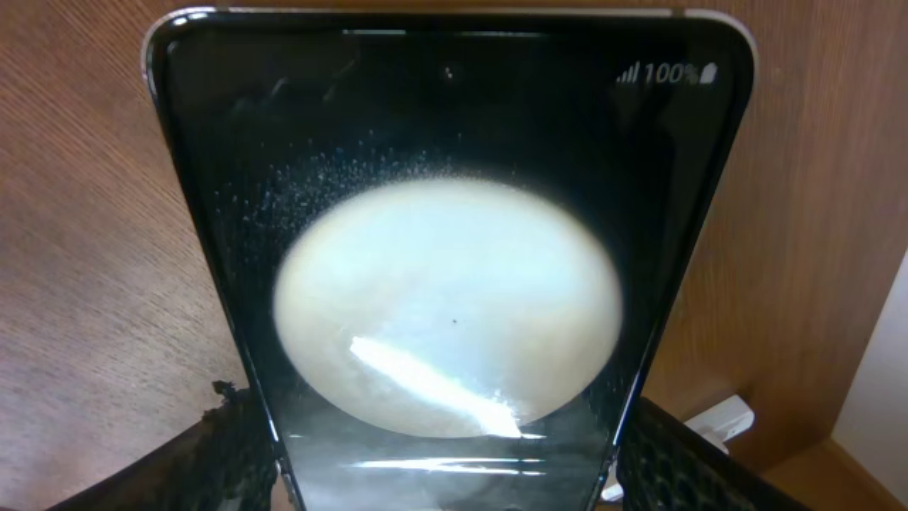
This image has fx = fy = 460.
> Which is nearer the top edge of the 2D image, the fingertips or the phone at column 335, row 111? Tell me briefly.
The phone at column 335, row 111 is nearer the top of the 2D image than the fingertips.
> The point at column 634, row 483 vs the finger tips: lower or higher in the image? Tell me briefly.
In the image, the point at column 634, row 483 appears lower than the finger tips.
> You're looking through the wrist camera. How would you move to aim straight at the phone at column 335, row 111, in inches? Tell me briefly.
That's 0.6 inches left and 2.5 inches up.
